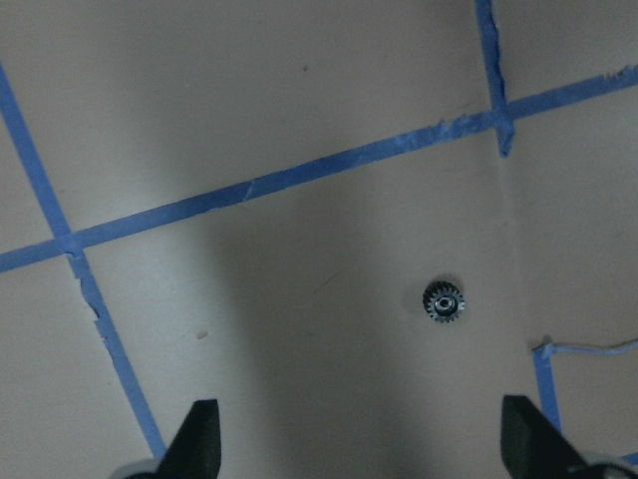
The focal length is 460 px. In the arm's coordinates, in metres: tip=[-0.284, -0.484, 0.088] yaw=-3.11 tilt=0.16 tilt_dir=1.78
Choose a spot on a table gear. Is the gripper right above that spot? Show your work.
Table gear: pixel (445, 302)
Going straight down, the gripper lands at: (339, 302)
Gap right in the picture ≈ 0.058 m
Gap up in the picture ≈ -0.002 m
Picture right, in the arm's axes = (cos(yaw), sin(yaw)) = (cos(-3.11), sin(-3.11)) = (-1.000, -0.032)
Picture up, in the arm's axes = (-sin(yaw), cos(yaw)) = (0.032, -1.000)
Move = gap right × picture right + gap up × picture up = 0.058 × (-1.000, -0.032) + (-0.002) × (0.032, -1.000) = (-0.058, 0.000) m
Goal = tip + move = (-0.284, -0.484) + (-0.058, 0.000) = (-0.342, -0.484) m
Distance to move = √((-0.058)² + 0.000²) = 0.058 m
Lined up (within 0.02 m)? 0.058 ≥ 0.02, so no
